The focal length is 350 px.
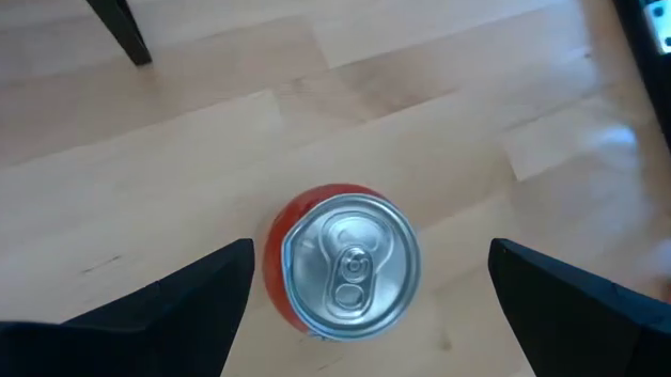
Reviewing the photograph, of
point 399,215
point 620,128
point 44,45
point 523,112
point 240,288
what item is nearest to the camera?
point 240,288

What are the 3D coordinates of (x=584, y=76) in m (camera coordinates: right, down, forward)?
(0.240, -0.108, 0.330)

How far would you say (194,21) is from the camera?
24.1 centimetres

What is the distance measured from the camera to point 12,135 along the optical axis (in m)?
0.21

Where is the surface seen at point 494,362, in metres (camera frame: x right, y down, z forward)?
(0.129, 0.142, 0.277)

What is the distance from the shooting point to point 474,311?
0.907ft

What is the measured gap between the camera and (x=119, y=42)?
226 mm

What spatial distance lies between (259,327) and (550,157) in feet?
0.94

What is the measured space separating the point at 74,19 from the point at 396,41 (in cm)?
22.6

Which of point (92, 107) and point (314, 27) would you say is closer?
point (92, 107)

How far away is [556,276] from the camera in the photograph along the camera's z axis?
77 mm

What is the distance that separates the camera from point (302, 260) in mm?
125

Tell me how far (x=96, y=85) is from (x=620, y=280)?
1.504 feet

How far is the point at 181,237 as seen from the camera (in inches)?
8.89

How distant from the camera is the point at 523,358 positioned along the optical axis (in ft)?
0.93

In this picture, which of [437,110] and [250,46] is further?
[437,110]

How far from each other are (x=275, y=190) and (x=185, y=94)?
3.50 inches

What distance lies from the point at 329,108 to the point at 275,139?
4.8 cm

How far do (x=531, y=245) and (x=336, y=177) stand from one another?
0.602 ft

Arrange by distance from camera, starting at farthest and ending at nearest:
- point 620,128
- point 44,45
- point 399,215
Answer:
point 620,128
point 44,45
point 399,215

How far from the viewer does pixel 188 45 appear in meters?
0.24

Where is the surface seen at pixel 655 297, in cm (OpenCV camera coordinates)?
(30.9, 10.5, 32.9)

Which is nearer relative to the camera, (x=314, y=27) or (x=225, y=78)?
(x=225, y=78)
